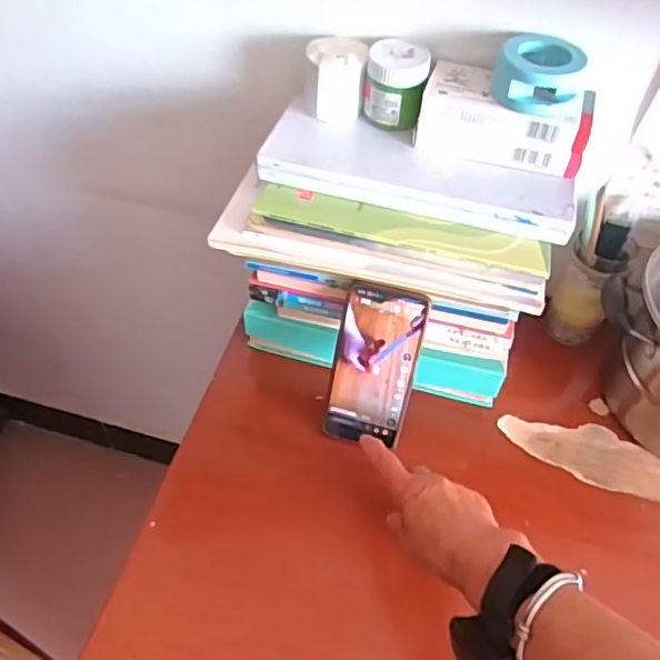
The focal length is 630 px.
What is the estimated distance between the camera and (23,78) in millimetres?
755

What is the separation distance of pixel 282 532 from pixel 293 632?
89 mm

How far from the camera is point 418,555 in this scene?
47.7 centimetres

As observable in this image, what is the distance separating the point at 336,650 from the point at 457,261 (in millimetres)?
340

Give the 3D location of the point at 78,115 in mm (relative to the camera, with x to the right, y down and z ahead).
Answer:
(-311, -266, 775)

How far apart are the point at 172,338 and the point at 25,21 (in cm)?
50.0

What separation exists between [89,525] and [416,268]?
105.6cm

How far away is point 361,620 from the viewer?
543 mm

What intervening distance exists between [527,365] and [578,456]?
0.205 meters

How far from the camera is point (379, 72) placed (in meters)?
0.558

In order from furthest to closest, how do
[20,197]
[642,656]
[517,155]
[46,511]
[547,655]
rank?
[46,511] → [20,197] → [517,155] → [547,655] → [642,656]

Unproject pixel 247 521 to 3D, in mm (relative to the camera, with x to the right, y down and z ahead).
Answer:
(-78, 180, 590)

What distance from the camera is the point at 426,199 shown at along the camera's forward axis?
0.542 meters

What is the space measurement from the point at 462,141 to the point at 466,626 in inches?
15.69

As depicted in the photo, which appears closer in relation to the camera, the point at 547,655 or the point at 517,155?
the point at 547,655

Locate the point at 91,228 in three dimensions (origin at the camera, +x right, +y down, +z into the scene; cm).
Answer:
(-35.3, -15.1, 92.9)

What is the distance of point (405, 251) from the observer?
1.737ft

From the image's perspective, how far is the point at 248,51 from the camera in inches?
25.23

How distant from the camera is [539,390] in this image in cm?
83.4

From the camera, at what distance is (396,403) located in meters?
0.603

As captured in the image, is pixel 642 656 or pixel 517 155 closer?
pixel 642 656

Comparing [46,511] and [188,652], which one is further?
[46,511]

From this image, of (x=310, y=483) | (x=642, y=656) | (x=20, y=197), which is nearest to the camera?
(x=642, y=656)
